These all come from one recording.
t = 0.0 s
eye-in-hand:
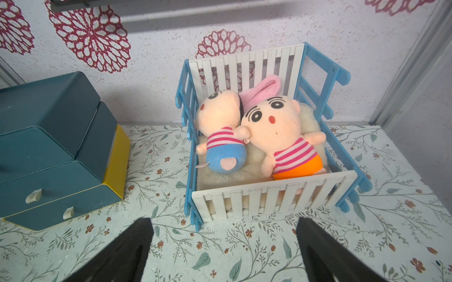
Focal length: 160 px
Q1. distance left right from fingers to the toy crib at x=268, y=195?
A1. 7.6cm right

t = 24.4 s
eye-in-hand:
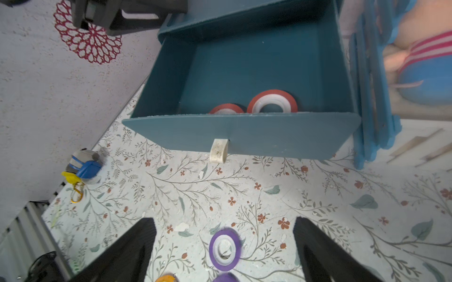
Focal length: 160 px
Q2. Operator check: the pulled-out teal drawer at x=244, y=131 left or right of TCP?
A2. Right

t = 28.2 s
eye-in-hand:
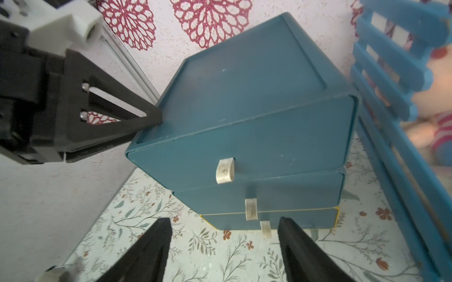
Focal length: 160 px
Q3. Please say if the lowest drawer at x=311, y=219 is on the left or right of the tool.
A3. Right

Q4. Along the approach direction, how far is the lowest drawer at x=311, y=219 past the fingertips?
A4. 8.2cm

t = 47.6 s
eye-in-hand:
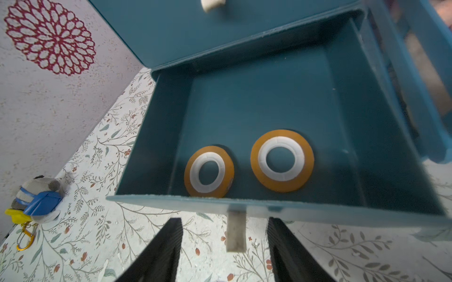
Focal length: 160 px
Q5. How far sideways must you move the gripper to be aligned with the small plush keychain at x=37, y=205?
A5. 37.9cm left

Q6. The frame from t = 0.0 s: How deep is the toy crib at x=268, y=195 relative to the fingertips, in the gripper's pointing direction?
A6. 14.2cm

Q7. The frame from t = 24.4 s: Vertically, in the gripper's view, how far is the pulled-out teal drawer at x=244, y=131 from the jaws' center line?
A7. 3.8cm up

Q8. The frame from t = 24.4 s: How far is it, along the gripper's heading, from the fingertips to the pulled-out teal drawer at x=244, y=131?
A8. 4.8cm

